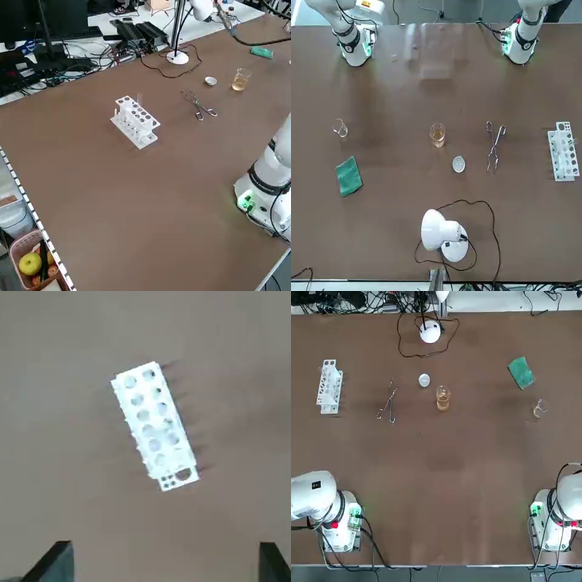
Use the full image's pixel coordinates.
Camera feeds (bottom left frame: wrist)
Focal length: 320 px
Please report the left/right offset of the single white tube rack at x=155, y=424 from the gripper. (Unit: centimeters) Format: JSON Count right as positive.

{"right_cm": -5.1}

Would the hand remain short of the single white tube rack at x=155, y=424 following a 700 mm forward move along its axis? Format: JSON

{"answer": false}

